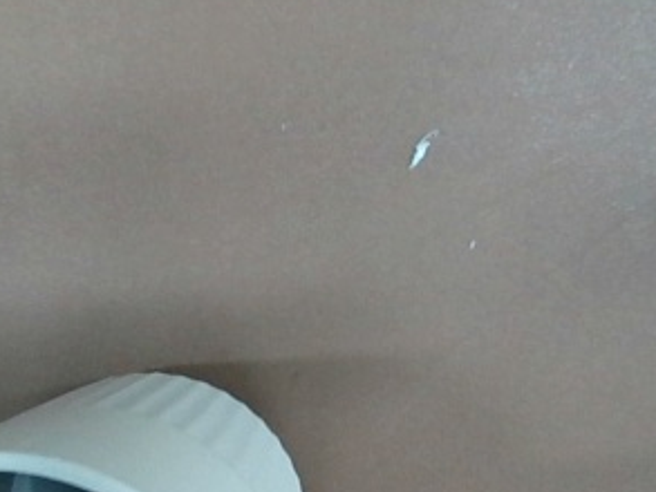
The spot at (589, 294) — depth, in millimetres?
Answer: 208
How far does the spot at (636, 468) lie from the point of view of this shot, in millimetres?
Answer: 208
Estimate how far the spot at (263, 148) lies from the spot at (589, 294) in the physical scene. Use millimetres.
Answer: 86
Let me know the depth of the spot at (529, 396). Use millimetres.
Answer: 209
